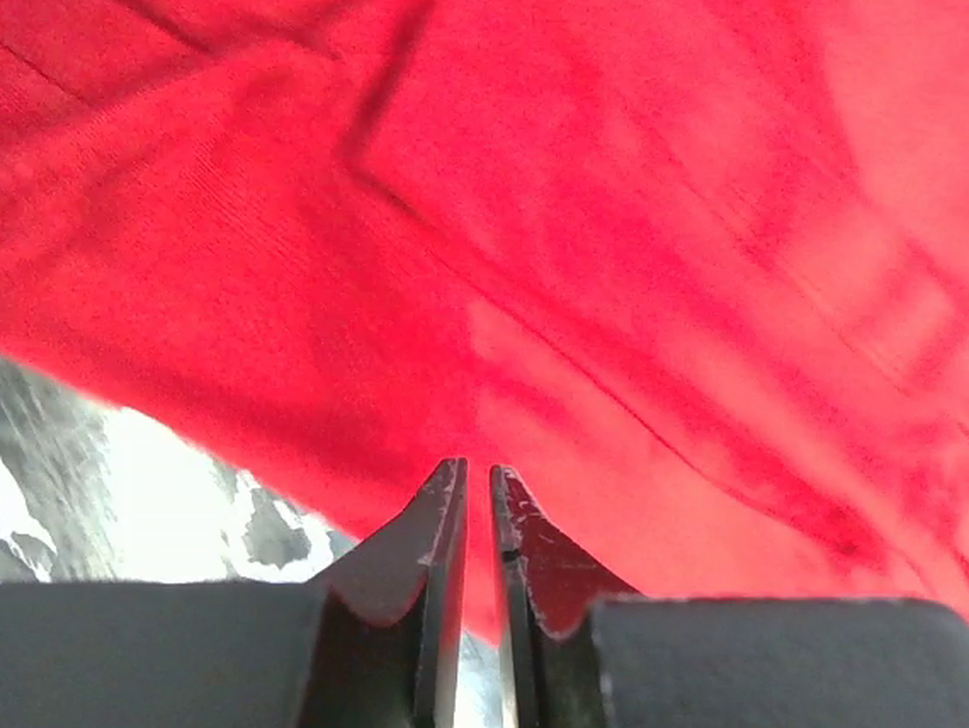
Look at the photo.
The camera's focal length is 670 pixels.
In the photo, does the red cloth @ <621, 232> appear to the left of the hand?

Nope

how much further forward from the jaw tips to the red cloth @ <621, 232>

About 0.047 meters

